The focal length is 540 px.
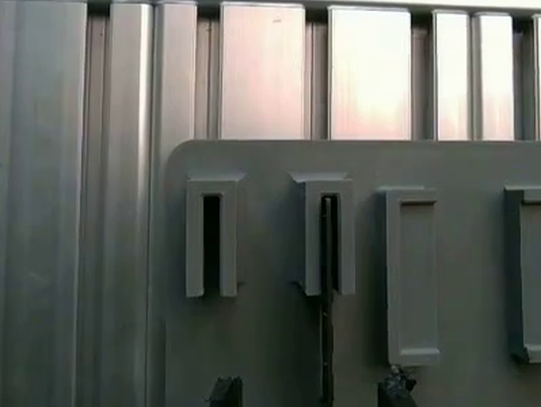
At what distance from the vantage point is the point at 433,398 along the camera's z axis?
0.629ft

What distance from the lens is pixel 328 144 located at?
188 millimetres

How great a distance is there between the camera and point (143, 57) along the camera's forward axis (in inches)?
7.45

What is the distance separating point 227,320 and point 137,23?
110 mm

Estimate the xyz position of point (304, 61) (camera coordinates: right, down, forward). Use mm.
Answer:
(12, -52, 194)

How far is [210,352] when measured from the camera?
0.614 feet

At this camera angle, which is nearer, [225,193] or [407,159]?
[225,193]

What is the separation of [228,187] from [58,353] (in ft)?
0.281

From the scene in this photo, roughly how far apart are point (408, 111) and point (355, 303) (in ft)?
0.234

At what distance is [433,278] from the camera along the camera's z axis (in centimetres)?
18.3

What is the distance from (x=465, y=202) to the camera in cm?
19.1

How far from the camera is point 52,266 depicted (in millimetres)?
187

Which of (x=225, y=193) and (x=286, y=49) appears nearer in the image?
(x=225, y=193)

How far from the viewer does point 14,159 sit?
0.186 meters

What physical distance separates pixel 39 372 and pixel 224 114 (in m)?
0.110

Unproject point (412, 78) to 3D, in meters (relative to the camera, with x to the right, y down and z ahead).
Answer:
(0.053, -0.047, 0.199)
